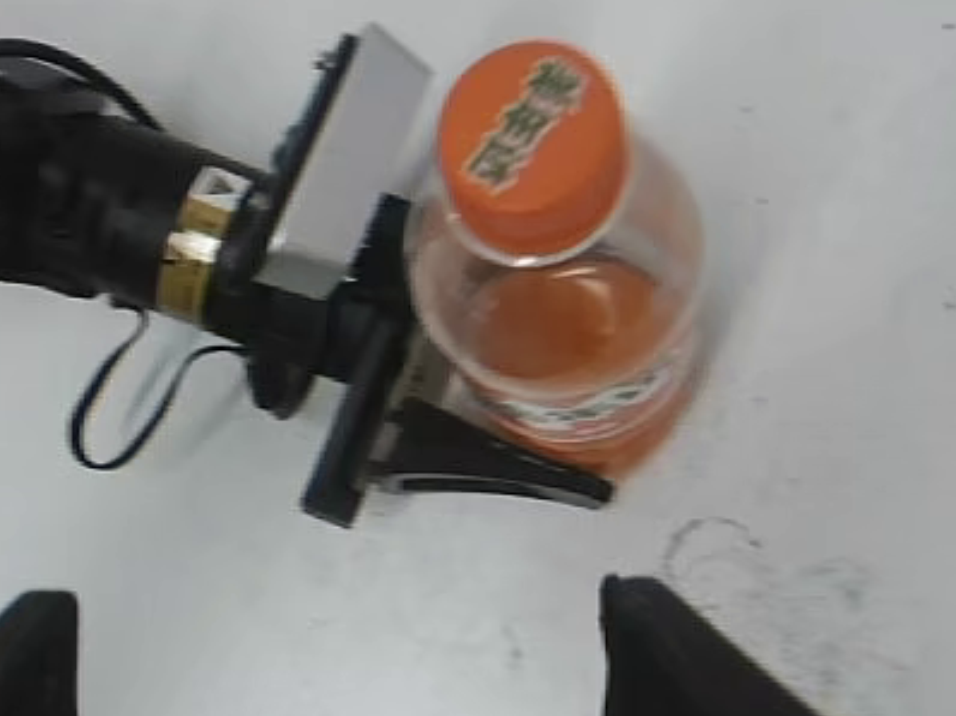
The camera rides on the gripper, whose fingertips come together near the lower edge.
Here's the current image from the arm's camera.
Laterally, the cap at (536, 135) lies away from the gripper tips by 0.031 m to the right.
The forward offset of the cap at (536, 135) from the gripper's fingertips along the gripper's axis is 0.081 m.
